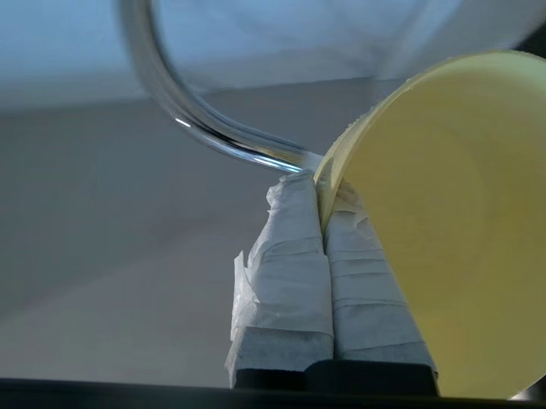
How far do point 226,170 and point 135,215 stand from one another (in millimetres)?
152

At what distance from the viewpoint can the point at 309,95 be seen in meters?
0.604

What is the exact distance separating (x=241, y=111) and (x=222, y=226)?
0.190m

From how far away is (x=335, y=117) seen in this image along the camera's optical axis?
601 mm

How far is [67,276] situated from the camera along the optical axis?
536 millimetres

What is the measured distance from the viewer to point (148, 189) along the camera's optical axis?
561mm

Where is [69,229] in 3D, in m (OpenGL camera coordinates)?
(-0.303, -0.037, -0.546)

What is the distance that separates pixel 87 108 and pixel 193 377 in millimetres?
439

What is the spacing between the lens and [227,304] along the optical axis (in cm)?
54.5

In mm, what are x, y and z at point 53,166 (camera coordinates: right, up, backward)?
(-332, 57, -557)

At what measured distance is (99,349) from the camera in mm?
525

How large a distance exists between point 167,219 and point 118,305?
143mm

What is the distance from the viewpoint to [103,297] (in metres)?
0.535

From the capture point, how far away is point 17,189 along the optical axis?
21.65 inches
